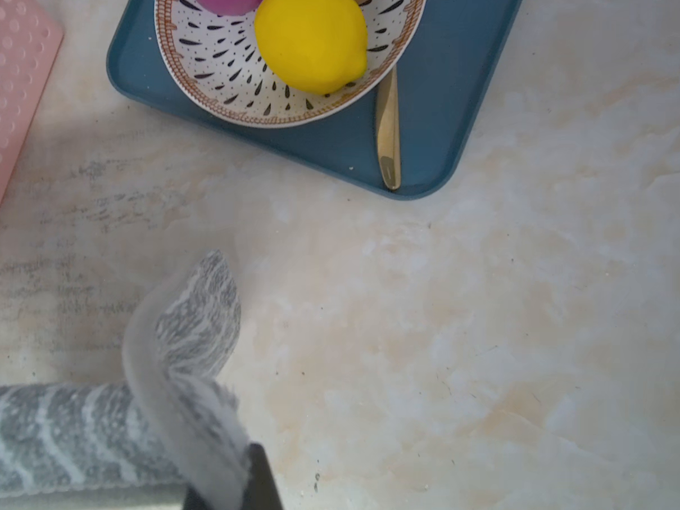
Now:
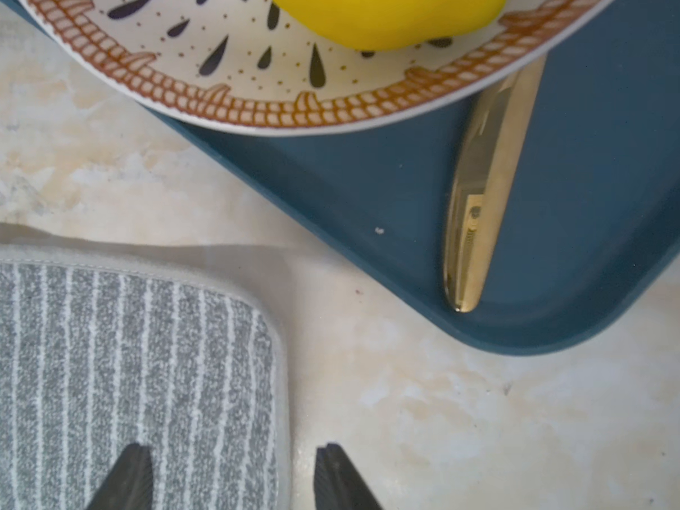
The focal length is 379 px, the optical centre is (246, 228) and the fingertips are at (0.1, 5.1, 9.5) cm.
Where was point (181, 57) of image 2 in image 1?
[254, 112]
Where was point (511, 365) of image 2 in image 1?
[427, 212]
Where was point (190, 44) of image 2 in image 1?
[256, 108]
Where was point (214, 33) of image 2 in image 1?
[265, 103]
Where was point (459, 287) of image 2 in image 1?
[391, 178]
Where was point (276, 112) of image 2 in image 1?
[297, 117]
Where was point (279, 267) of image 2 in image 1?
[309, 198]
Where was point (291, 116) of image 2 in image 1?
[303, 117]
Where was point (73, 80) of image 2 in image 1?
[198, 141]
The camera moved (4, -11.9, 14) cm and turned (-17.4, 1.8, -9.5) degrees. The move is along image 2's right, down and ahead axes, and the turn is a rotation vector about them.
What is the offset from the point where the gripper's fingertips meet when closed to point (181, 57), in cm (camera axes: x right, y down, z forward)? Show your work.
In image 1: (254, 112)
Lens distortion: small
Corrected for the turn = (254, 112) rotated by (17.4, -1.8, 9.5) degrees = (275, -28)
Shift in x = 275 − 181 = 94 px
Pixels from centre = 275 − 246 = 29 px
Depth = (focal length × move right − pixels from centre × move ahead) ÷ shift = (379 × 4 − 29 × 14) ÷ 94 = (1516 − 406) ÷ 94 = 1110 ÷ 94 = 11.8 cm
Right of the camera ≈ -2.0 cm
Down from the camera ≈ -5.0 cm
Offset = (right, down, depth) − fingertips = (-2.0, -5.0, 11.8) − (0.1, 5.1, 9.5) = (-2.1, -10.1, 2.3) cm
Between the fingers? no
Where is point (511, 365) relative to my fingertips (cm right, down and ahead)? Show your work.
In image 1: (427, 212)
Lens distortion: small
Corrected for the turn = (427, 212) rotated by (17.4, -1.8, 9.5) degrees = (431, 124)
Shift in y = 124 − 365 = -241 px
Pixels from centre = 124 − 228 = -104 px
Depth = (focal length × move down − pixels from centre × move ahead) ÷ shift = (379 × (-11.9) − (-104) × 14) ÷ (-241) = (-4510.1 − (-1456)) ÷ (-241) = -3054.1 ÷ (-241) = 12.7 cm
Right of the camera ≈ 8.9 cm
Down from the camera ≈ 4.3 cm
Offset = (right, down, depth) − fingertips = (8.9, 4.3, 12.7) − (0.1, 5.1, 9.5) = (8.8, -0.8, 3.2) cm
Between the fingers? no
